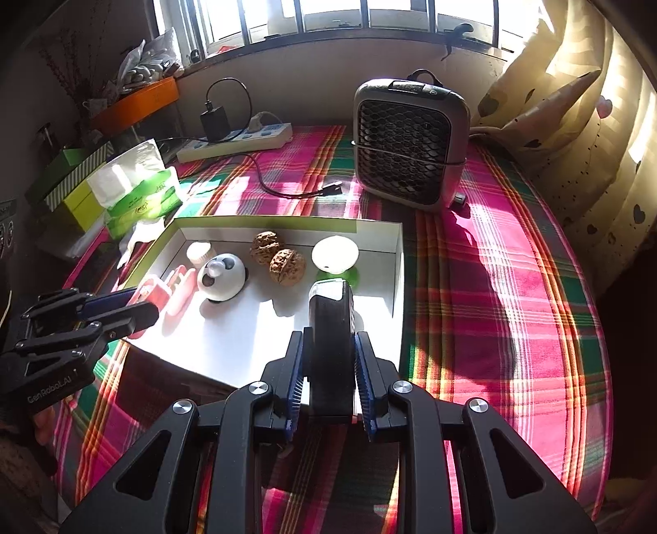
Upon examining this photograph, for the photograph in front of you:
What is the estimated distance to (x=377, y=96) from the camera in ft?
0.61

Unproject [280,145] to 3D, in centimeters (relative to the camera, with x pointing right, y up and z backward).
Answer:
(-8.2, 23.3, -40.4)

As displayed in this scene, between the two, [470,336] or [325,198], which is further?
[325,198]

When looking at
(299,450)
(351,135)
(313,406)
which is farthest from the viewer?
(351,135)

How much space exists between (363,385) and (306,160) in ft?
1.15

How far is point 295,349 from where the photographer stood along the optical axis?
0.10 m

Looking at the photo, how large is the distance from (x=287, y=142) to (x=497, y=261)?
395 mm

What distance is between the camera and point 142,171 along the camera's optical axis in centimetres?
28.6

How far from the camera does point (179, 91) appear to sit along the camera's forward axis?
47.4cm

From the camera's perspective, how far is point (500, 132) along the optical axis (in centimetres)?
31.3

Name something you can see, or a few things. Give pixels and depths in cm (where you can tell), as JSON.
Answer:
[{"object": "power strip", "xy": [238, 141], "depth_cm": 40.3}, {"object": "walnuts", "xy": [287, 267], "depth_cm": 19.6}, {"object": "fan", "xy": [410, 143], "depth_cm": 20.2}, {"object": "curtain", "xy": [595, 143]}, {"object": "green-based white cup", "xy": [335, 255], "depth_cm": 18.3}, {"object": "box", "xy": [398, 263]}]

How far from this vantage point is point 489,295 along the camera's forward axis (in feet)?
0.61

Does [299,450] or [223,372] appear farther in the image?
[223,372]

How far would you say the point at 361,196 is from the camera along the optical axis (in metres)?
0.28

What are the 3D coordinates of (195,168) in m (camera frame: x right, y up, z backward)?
(-0.257, 0.211, -0.416)

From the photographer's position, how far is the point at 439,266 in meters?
0.21

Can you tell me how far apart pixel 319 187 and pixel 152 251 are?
0.688 ft

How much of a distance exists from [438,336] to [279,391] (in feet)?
0.44
